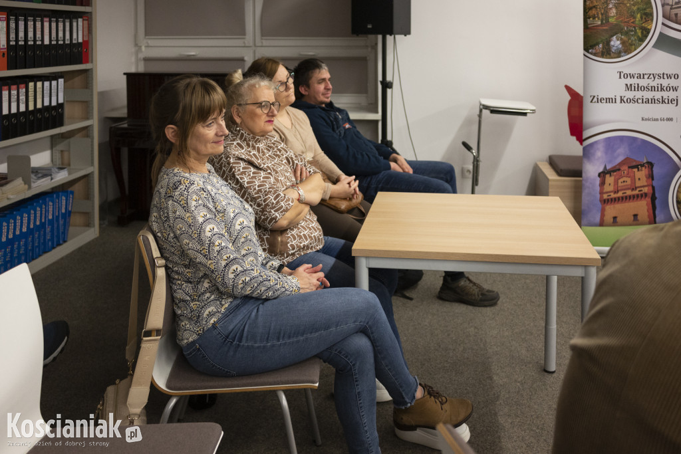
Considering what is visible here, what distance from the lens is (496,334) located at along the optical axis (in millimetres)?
2961

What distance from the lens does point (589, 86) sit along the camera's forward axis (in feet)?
12.3

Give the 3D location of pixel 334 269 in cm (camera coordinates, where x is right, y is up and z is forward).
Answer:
(-2, -14, 222)

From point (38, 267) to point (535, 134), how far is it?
11.7 feet

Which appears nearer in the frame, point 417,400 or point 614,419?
point 614,419

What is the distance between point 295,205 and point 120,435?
109cm

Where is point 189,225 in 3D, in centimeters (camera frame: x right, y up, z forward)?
(-38, 0, 163)

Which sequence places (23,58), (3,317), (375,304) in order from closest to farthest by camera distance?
(3,317) → (375,304) → (23,58)

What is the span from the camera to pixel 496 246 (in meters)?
1.95

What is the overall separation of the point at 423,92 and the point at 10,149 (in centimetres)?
288

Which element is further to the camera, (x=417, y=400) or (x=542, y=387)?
(x=542, y=387)

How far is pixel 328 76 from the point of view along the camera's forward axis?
11.6 ft

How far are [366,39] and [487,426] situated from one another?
12.3 ft

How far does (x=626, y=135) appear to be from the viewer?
3762 millimetres

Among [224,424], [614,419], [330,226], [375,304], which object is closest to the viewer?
[614,419]

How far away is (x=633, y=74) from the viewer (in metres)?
3.69

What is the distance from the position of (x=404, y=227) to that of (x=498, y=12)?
318 centimetres

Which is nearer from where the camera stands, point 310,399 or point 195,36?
point 310,399

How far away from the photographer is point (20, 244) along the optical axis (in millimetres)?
3697

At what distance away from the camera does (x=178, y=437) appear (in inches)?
49.2

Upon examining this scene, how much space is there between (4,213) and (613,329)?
366 cm

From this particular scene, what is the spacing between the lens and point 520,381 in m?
2.52

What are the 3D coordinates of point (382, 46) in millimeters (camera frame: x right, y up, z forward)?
(296, 1282, 4637)
